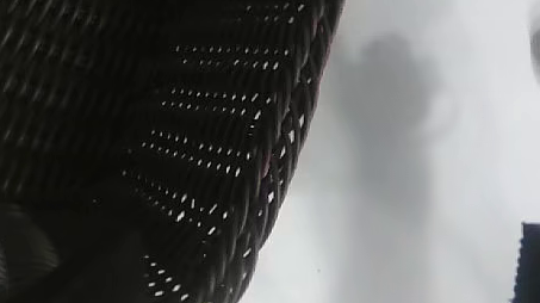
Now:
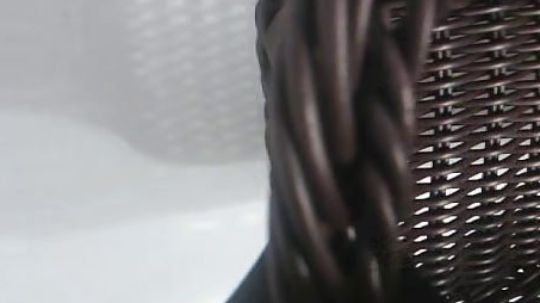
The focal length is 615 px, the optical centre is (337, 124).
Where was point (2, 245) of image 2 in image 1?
out of view
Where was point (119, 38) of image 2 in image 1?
out of view
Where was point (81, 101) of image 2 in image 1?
out of view
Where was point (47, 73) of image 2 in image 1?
out of view
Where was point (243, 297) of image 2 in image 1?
on the gripper
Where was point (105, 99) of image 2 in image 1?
out of view
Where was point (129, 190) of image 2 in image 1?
out of view
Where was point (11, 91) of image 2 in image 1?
out of view
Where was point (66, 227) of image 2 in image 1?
out of view
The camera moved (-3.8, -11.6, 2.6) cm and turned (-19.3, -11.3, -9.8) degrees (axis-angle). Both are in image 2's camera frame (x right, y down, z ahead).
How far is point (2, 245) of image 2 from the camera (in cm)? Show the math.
Same point in image 1: out of view, so can't triangulate
Estimated depth ≈ 22.9 cm
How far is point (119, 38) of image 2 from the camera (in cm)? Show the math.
Same point in image 1: out of view, so can't triangulate
Estimated depth ≈ 22.6 cm
